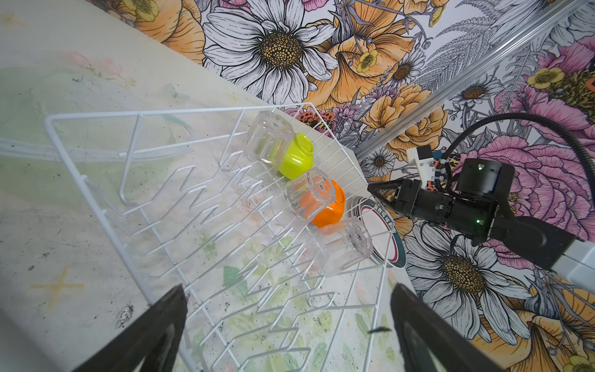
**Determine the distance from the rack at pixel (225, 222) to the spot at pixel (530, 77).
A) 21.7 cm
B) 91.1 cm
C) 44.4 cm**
B

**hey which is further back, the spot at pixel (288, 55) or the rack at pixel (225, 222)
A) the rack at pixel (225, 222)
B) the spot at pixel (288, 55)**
B

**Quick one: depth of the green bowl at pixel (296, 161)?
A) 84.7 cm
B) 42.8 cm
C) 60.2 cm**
B

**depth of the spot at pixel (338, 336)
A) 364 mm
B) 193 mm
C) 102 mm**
A

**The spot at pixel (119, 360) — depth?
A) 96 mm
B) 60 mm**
B

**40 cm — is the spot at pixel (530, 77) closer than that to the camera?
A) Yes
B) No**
B

